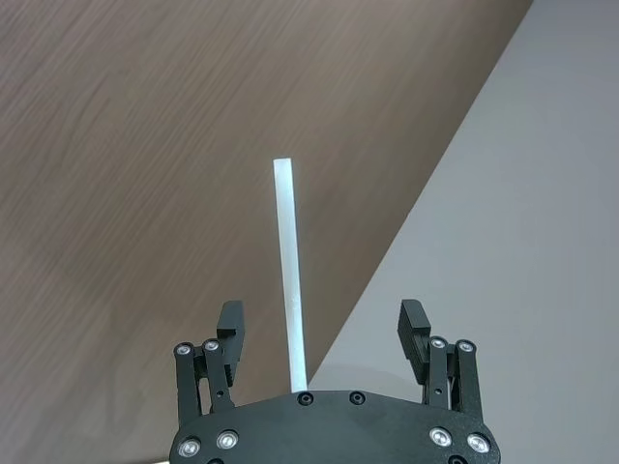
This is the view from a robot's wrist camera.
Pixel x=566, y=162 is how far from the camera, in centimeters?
73.5 centimeters

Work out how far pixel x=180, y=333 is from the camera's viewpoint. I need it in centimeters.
44.0 centimeters

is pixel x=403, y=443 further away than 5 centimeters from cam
yes

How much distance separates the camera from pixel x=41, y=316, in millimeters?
309 millimeters

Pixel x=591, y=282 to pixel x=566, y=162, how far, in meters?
0.238 meters

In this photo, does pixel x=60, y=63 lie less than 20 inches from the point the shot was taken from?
yes

